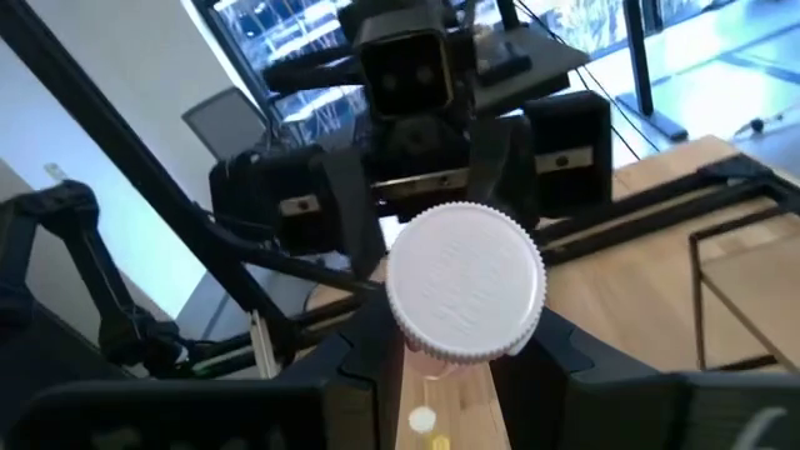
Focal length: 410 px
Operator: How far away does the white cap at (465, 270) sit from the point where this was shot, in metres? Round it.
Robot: 0.07 m from the camera.
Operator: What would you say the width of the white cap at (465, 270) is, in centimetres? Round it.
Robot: Something like 3 cm.
